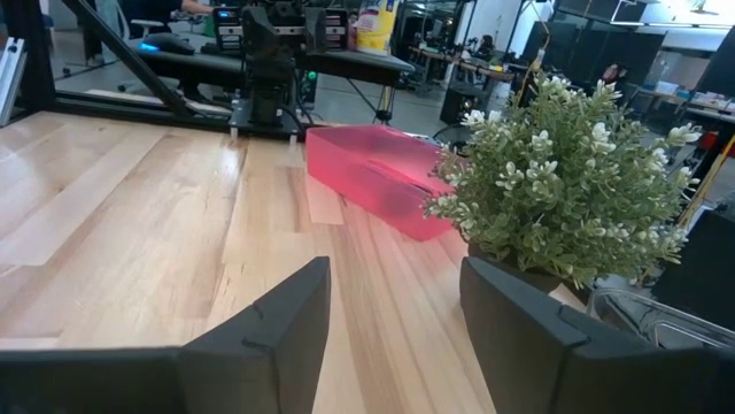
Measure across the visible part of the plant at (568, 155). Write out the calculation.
Actual span ≈ 13.5 cm
Edges: (545, 271), (581, 92)
Apparent span = √((581 − 545)² + (271 − 92)²) = 183 px
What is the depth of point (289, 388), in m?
0.064
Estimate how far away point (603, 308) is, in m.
0.383
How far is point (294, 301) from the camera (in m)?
0.075
